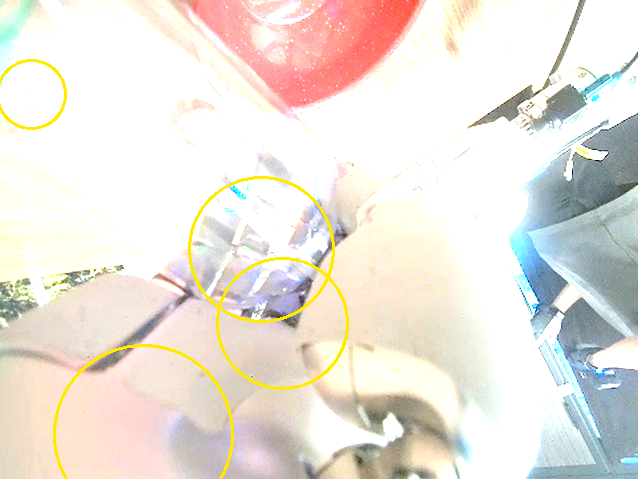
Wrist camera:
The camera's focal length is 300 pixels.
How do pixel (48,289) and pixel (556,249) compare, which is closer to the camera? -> pixel (48,289)
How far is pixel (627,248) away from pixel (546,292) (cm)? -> 49.3
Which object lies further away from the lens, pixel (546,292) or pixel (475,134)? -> pixel (546,292)
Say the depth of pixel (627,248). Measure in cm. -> 115.0
